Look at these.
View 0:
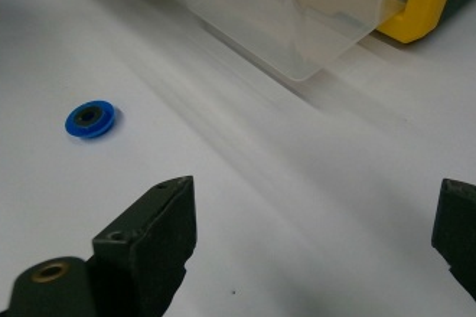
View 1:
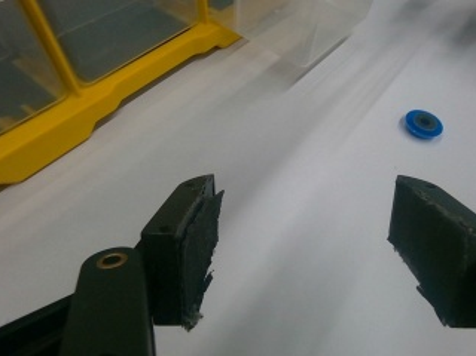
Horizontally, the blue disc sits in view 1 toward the right.
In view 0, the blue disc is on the left.
